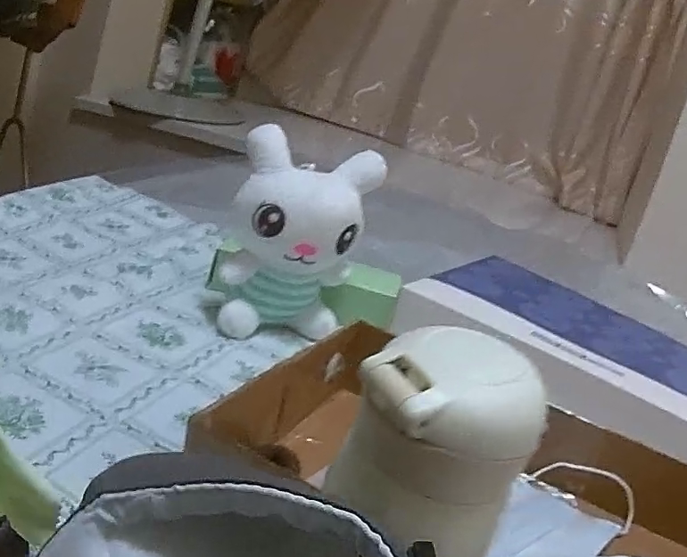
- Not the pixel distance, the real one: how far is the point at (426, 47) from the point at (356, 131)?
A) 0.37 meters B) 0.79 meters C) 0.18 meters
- A
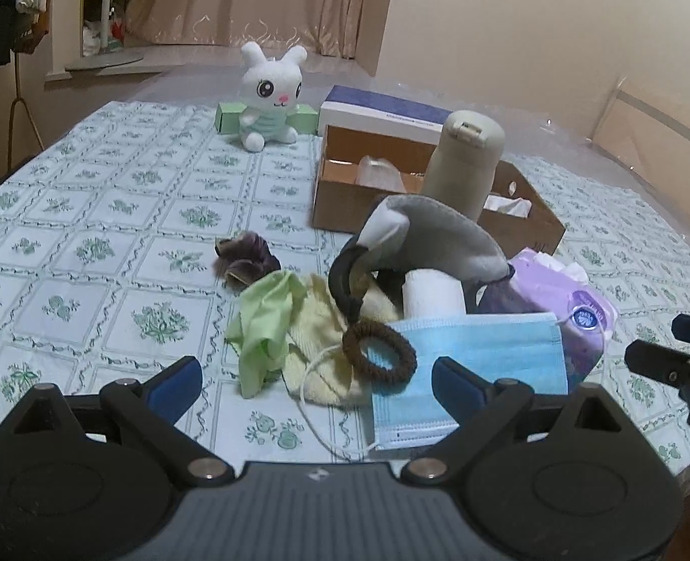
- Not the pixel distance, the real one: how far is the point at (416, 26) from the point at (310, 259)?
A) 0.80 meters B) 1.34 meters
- B
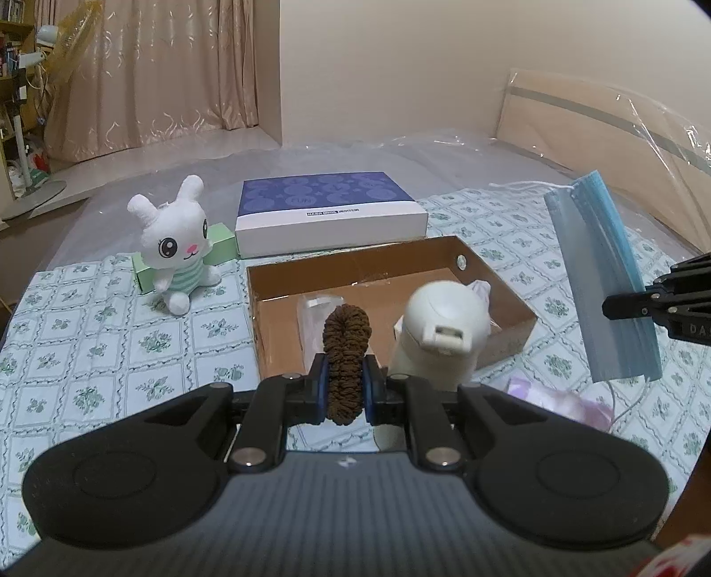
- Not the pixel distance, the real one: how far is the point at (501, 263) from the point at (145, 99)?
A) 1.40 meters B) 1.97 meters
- B
